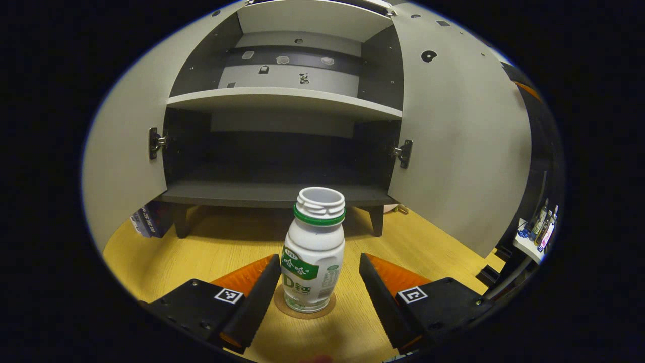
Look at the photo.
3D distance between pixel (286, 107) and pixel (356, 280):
0.416 metres
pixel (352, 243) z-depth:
0.322 metres
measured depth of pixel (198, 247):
0.229 metres
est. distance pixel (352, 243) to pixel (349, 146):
0.331 metres
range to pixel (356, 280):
0.225 metres
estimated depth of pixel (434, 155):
0.203 metres
